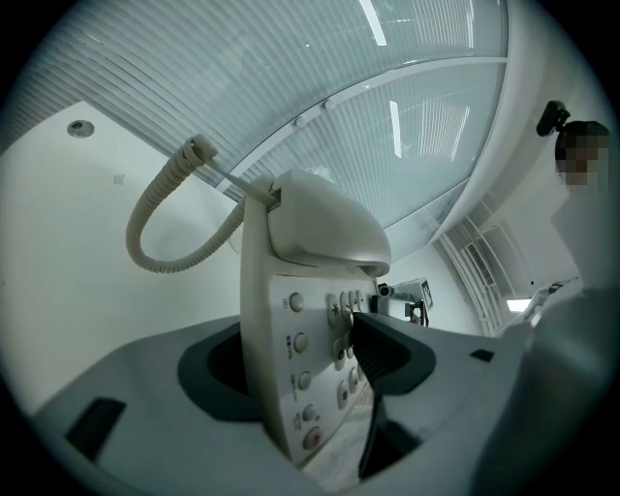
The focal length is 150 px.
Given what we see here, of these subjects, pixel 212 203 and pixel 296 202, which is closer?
pixel 296 202

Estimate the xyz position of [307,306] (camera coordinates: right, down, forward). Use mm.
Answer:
(-1, 29, 67)

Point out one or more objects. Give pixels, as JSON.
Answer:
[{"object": "coiled cord", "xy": [139, 227]}]

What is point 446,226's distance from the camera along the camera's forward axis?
204.0 cm

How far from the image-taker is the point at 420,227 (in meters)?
1.509

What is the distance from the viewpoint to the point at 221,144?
31.0cm

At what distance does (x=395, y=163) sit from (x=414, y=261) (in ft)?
9.737

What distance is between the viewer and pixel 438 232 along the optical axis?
2.226 m

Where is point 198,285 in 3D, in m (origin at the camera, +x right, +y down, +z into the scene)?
(-0.201, 0.069, 0.219)

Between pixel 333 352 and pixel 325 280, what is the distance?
44mm

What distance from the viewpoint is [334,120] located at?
358 mm

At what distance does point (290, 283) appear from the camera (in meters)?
0.062

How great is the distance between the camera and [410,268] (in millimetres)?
2764

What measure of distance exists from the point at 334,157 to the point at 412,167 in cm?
48.4

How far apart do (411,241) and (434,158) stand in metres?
1.568

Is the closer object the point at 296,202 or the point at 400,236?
the point at 296,202

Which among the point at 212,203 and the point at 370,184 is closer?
the point at 212,203

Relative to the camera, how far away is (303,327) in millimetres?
63
